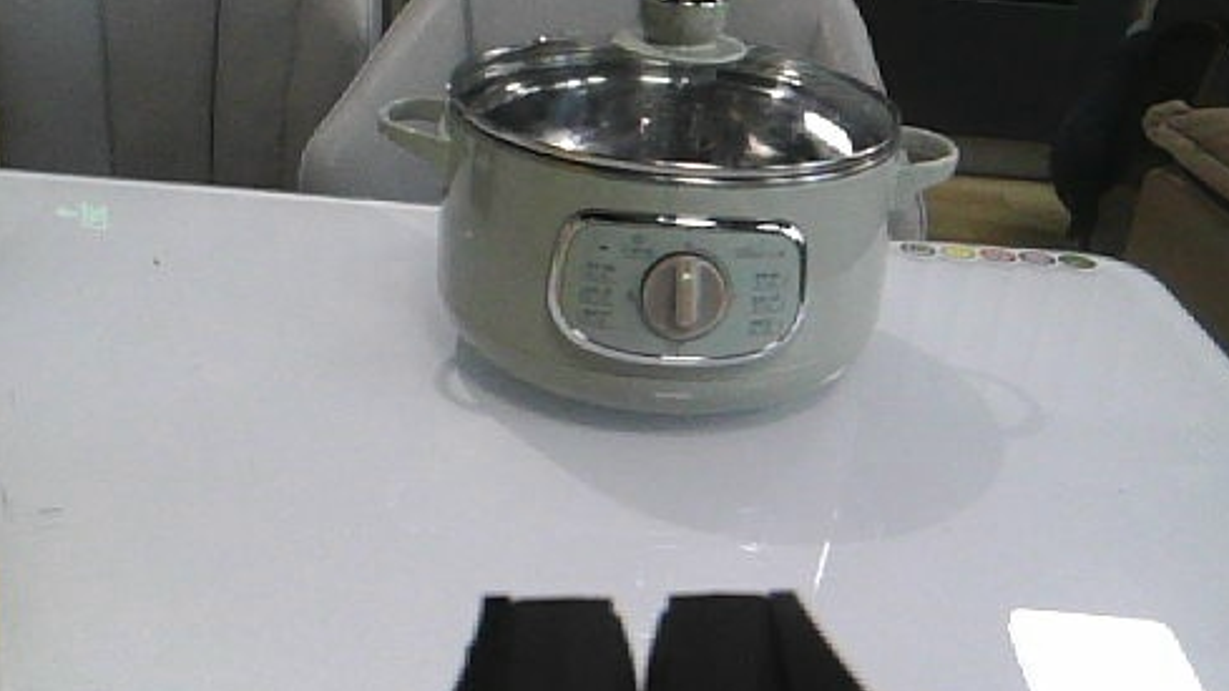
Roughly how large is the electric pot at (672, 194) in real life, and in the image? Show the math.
Actual size ≈ 25.2 cm
Opposite edges: (445, 301), (899, 125)
Apparent size = √((899 - 445)² + (301 - 125)²) = 487 px
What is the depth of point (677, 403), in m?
0.606
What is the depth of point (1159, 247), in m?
1.639
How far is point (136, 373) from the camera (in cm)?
64.4
